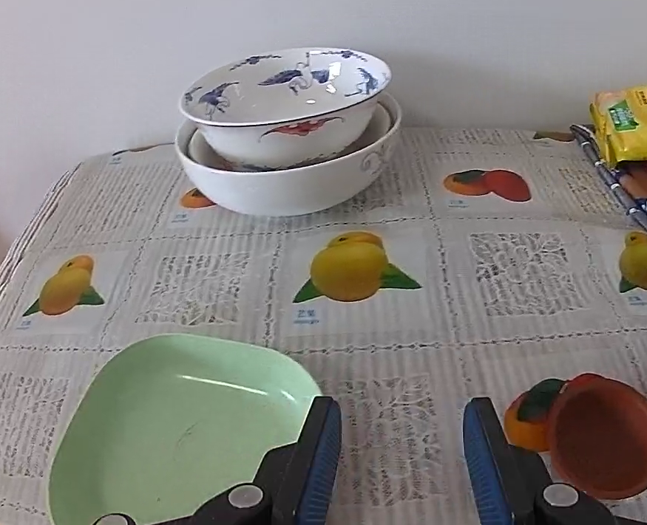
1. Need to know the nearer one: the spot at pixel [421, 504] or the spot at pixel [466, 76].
spot at pixel [421, 504]
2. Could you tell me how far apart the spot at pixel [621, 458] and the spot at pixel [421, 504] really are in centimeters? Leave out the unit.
11.2
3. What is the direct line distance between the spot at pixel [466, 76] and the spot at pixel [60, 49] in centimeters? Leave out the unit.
47.9
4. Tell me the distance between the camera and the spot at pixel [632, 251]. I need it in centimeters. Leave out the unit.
32.0
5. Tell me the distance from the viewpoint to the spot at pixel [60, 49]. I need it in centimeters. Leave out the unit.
43.3
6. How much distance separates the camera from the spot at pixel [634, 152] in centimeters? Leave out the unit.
37.2
